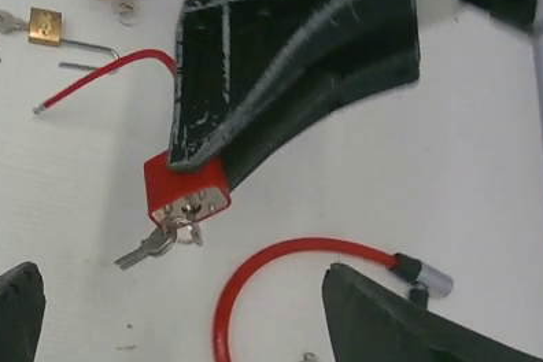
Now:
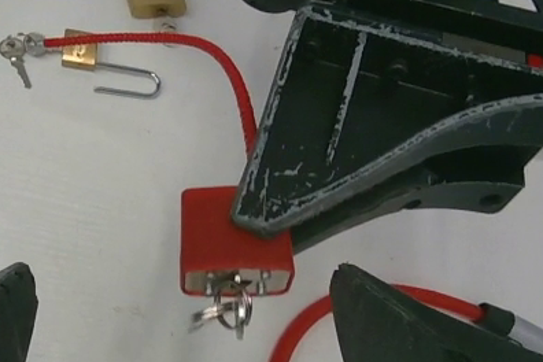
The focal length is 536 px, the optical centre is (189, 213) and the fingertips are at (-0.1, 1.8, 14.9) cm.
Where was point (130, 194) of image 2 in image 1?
[94, 159]
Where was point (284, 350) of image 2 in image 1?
[229, 296]
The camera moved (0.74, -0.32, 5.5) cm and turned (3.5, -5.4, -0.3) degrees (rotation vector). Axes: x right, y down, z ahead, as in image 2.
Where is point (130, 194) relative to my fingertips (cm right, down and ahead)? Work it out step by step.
Same point in image 1: (94, 159)
Lens distortion: small
Without the rotation = (94, 159) rotated by (-3.5, 5.4, 0.3) degrees = (146, 192)
Parallax in x = 146 − 130 = 16 px
Pixels from centre = 146 − 189 = -43 px
Depth = (focal length × move right − pixels from centre × move ahead) ÷ parallax = (536 × 0.74 − (-43) × 5.5) ÷ 16 = (396.64 − (-236.5)) ÷ 16 = 633.14 ÷ 16 = 39.6 cm
Right of the camera = (x − centre x) × depth ÷ focal length = (130 − 189) × 39.6 ÷ 536 = -4.4 cm
Down from the camera = (y − centre y) × depth ÷ focal length = (194 − 213) × 39.6 ÷ 536 = -1.4 cm
Offset = (right, down, depth) − fingertips = (-4.4, -1.4, 39.6) − (-0.1, 1.8, 14.9) = (-4.3, -3.2, 24.7) cm
Is that point where the fingertips would close? no
